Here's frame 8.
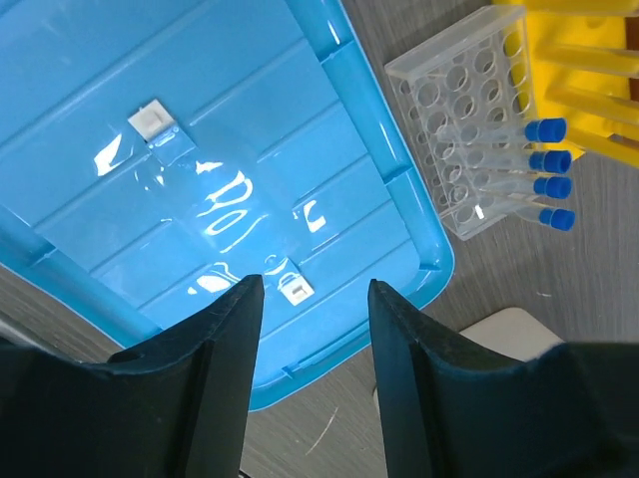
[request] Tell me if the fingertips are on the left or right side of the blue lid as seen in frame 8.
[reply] Left
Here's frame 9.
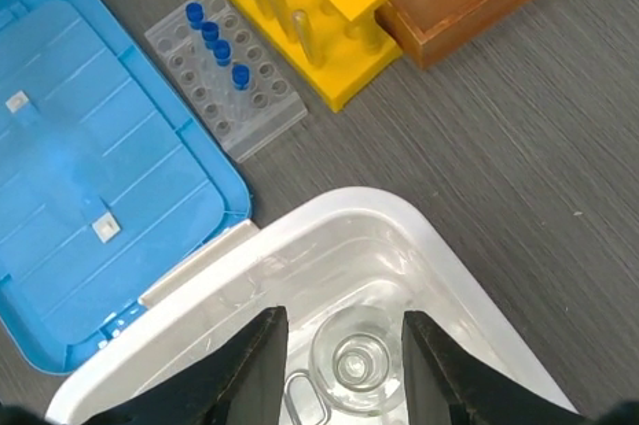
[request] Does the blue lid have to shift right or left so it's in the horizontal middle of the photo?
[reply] Right
